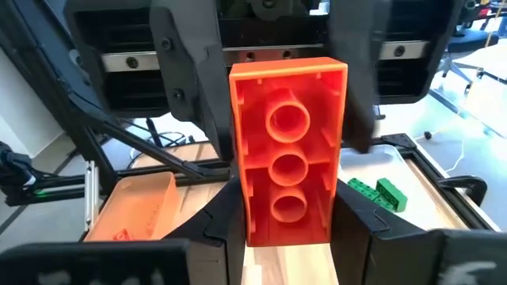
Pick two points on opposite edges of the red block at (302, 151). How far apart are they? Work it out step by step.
Real span ≈ 3.3 cm
Edge pixels: (237, 155), (339, 149)
Apparent span = √((339 - 237)² + (155 - 149)²) = 102 px
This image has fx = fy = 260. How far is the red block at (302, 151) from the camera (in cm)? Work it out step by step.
Distance = focal length × real span / apparent span = 260 × 3.3 / 102 = 8.4 cm
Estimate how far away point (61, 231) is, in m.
1.722
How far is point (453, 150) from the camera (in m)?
1.929
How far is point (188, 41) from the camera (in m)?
0.105
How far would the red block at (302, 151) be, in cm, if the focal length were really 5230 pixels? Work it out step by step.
Distance = focal length × real span / apparent span = 5230 × 3.3 / 102 = 169.2 cm
